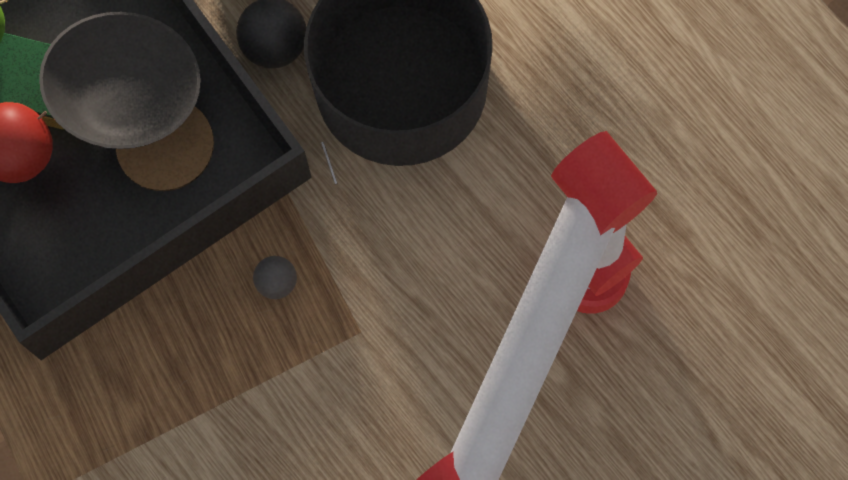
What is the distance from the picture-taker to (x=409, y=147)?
56.21 inches

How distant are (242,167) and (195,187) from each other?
0.157ft

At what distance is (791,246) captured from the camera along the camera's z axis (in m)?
1.452

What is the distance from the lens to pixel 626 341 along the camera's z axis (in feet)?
4.690

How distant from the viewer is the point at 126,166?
4.846 ft

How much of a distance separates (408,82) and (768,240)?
369 millimetres

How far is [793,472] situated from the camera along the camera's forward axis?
4.572ft

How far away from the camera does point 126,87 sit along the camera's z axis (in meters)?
1.473

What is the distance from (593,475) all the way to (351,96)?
0.422m

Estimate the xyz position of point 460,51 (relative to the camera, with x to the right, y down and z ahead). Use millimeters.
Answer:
(35, -181, 1508)

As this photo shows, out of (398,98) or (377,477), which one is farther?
(398,98)

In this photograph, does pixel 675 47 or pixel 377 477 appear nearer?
pixel 377 477

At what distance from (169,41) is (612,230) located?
0.530m

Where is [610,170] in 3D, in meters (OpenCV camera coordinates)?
(0.133, -0.050, 1.124)

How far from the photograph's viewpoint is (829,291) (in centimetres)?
143.9

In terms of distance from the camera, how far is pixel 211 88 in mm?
1502

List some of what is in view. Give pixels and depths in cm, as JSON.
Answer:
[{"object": "ball", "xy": [275, 277], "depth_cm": 141.1}]
